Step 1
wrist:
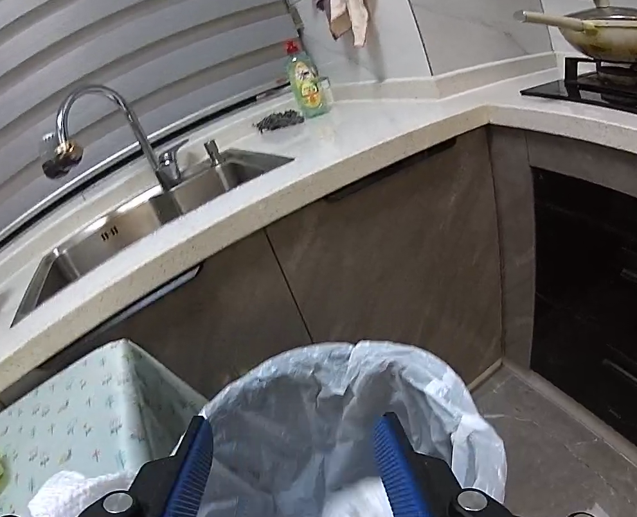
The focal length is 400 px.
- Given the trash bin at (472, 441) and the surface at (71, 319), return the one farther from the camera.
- The surface at (71, 319), by depth.
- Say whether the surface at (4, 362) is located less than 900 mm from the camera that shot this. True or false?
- True.
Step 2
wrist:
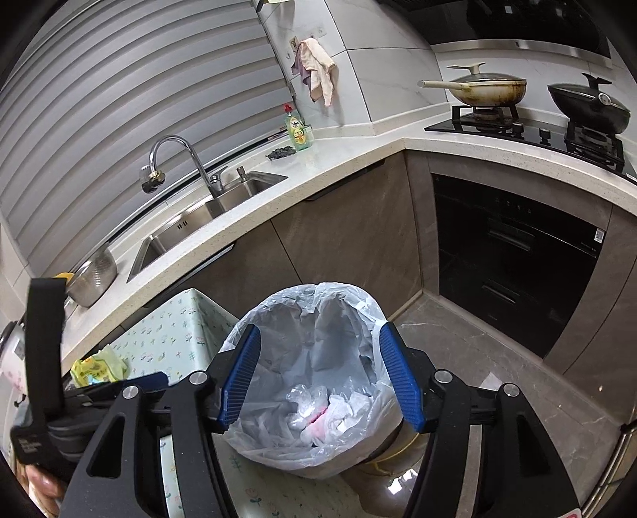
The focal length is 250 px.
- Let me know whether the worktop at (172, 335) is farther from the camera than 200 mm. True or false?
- True.
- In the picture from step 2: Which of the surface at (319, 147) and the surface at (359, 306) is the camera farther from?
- The surface at (319, 147) is deeper.
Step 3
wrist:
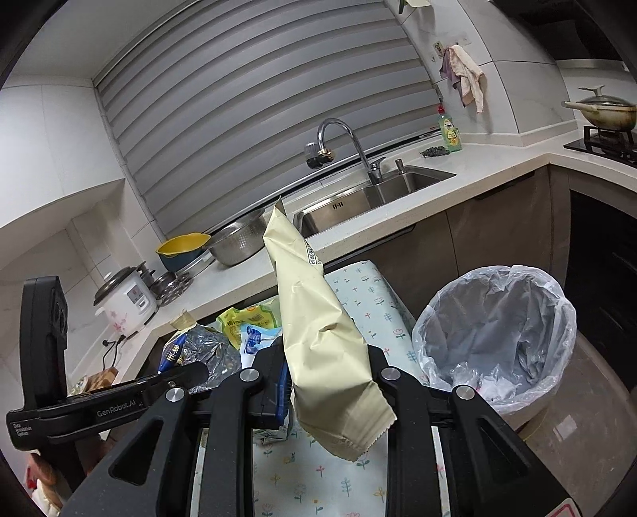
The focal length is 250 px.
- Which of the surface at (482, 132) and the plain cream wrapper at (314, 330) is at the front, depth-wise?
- Pretty sure it's the plain cream wrapper at (314, 330).
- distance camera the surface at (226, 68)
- The surface at (226, 68) sits about 842 mm away.
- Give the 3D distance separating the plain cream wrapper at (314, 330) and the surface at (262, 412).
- Estimated: 36 mm.
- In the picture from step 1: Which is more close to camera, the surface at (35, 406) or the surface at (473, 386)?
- It's the surface at (35, 406).
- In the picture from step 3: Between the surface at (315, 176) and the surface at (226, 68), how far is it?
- Somewhere around 747 mm.
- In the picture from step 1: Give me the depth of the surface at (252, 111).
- About 1107 mm.
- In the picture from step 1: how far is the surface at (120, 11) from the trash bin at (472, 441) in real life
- approx 1212 mm
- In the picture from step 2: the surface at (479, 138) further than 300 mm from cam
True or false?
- True.
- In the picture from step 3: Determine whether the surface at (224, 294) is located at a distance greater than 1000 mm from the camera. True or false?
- False.
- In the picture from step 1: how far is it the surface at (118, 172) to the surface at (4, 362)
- That's roughly 694 mm.
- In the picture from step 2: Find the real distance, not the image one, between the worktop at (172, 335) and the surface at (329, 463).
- Estimated: 370 mm.
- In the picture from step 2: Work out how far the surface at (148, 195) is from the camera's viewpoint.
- Roughly 888 mm from the viewpoint.
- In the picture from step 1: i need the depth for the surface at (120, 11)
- I'd say 850 mm.
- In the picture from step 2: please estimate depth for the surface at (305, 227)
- I'd say 673 mm.
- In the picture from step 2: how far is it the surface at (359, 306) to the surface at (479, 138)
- About 624 mm, straight-line.
